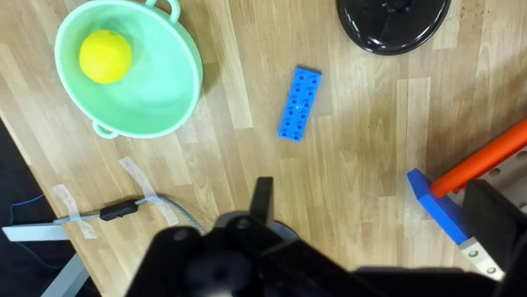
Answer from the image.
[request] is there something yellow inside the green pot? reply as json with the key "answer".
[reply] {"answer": "yes"}
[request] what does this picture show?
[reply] it shows a robot gripper's view of a wooden table with a few toy-like items on it, including a green pot, a yellow ball and a blue brick.
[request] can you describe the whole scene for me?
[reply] a wooden surface is seen from above, with a mint green pot holding a yellow ball at the upper left and a blue toy brick near the middle. a shiny black round object sits at the top, and an orange rod with blue and pale parts is on the right. black gripper parts fill the bottom, and a cable is taped down on the left.
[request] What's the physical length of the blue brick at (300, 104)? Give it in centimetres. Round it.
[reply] 10 centimeters.
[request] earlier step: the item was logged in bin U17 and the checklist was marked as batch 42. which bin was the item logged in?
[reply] it was logged in bin U17.
